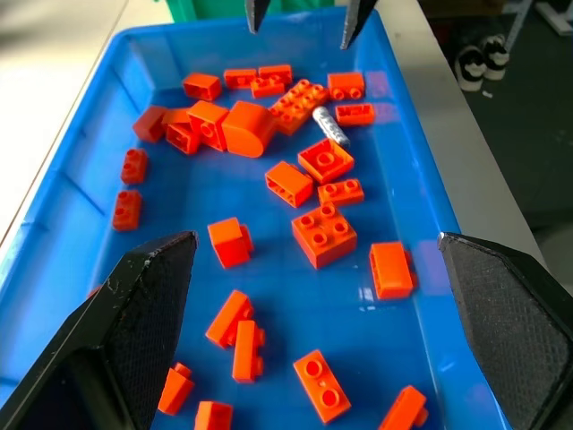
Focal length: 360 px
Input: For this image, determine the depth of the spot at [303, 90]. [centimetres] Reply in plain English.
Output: In this image, the depth of the spot at [303, 90] is roughly 31.4 centimetres.
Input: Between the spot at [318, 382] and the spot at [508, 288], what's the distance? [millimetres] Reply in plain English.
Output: The distance from the spot at [318, 382] to the spot at [508, 288] is 124 millimetres.
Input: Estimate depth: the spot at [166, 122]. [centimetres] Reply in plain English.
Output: The spot at [166, 122] appears at a camera distance of 29.4 centimetres.
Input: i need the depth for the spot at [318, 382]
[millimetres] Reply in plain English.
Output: Looking through the camera, the spot at [318, 382] is about 171 millimetres away.
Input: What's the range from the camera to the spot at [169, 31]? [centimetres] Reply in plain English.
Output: From the lens, the spot at [169, 31] is about 31.1 centimetres away.
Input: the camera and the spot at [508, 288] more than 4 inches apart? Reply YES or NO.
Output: NO
